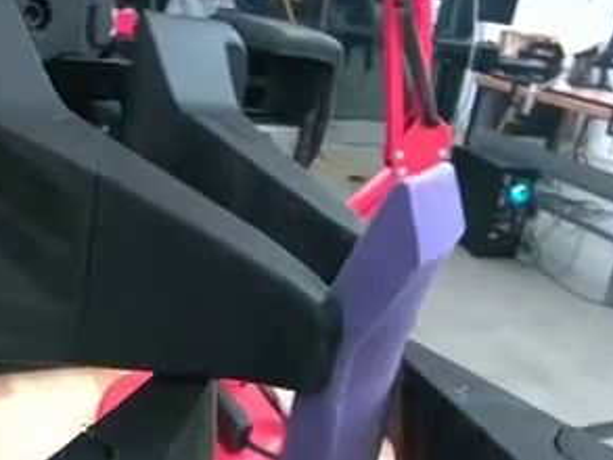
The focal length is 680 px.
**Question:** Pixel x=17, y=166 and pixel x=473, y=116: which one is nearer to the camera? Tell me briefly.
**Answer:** pixel x=17, y=166

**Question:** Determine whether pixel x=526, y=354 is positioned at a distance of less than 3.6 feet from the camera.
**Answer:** no

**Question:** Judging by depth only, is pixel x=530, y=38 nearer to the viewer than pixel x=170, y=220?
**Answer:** no

